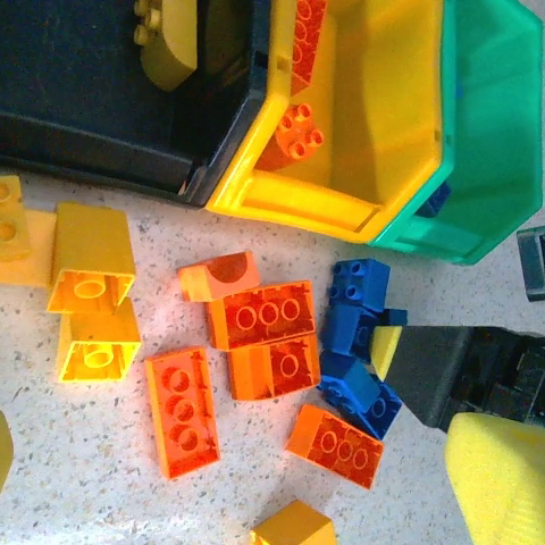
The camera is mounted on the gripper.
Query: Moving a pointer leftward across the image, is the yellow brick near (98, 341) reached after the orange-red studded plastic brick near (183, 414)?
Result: Yes.
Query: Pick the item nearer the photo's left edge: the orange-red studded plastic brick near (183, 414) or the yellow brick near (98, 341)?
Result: The yellow brick.
